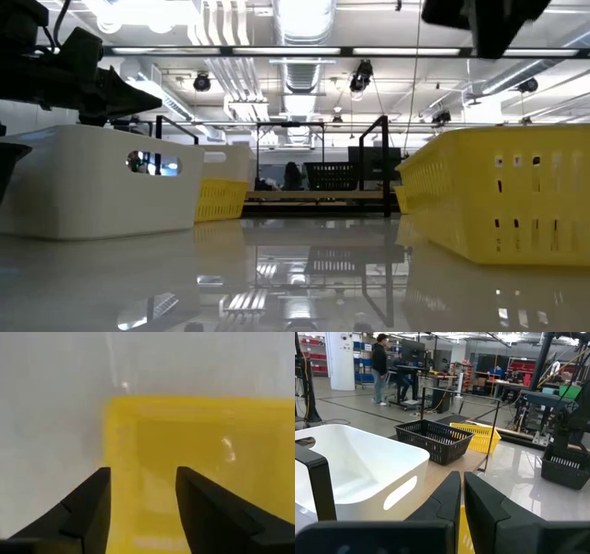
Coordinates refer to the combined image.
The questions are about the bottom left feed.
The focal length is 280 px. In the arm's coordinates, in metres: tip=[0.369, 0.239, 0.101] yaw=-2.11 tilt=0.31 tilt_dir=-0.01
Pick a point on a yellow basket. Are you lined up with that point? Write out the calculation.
Yellow basket: at (254, 471)
Spot straight below the gripper: (160, 449)
Gap right in the picture ≈ 0.069 m
Gap up in the picture ≈ -0.016 m
Picture right, in the arm's axes = (cos(yaw), sin(yaw)) = (cos(-2.11), sin(-2.11)) = (-0.513, -0.858)
Picture up, in the arm's axes = (-sin(yaw), cos(yaw)) = (0.858, -0.513)
Move = gap right · picture right + gap up · picture up = 0.069 · (-0.513, -0.858) + (-0.016) · (0.858, -0.513) = (-0.049, -0.051) m
New position = tip + move = (0.369, 0.239) + (-0.049, -0.051) = (0.320, 0.188) m
Distance to move = √((-0.049)² + (-0.051)²) = 0.071 m
Lined up (within 0.02 m)? 0.071 ≥ 0.02, so no
